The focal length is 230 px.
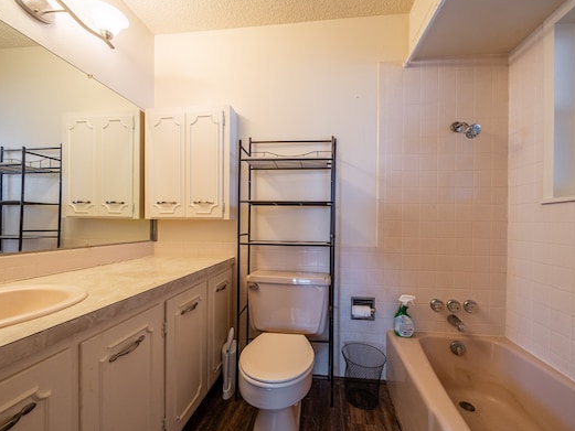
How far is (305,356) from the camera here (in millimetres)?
1154

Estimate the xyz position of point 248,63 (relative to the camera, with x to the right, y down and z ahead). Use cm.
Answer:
(-27, -111, 173)

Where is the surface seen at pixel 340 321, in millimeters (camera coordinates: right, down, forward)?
(371, 728, 1577)

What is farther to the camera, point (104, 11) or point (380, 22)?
point (380, 22)

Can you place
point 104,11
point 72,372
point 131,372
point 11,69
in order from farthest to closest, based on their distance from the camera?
1. point 104,11
2. point 11,69
3. point 131,372
4. point 72,372

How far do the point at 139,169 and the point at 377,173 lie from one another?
1635mm

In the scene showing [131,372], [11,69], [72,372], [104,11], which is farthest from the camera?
[104,11]

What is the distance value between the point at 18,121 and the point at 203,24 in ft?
4.30

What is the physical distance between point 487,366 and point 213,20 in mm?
2918

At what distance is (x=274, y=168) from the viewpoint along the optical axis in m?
1.66

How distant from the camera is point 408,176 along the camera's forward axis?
5.04 ft

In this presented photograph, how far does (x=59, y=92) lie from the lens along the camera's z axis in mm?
1226

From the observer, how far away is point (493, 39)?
1.34 meters

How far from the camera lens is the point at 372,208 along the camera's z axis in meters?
1.58

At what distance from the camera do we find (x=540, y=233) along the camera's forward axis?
1217 mm

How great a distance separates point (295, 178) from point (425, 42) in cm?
113

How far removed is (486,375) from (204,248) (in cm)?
201

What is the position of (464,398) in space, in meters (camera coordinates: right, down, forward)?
(1.04, 1.08, 1.32)

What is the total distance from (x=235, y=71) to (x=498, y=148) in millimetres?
1861

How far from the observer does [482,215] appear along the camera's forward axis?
4.79ft

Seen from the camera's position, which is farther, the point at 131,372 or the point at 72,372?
the point at 131,372

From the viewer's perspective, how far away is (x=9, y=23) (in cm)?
106

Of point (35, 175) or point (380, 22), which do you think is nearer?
point (35, 175)
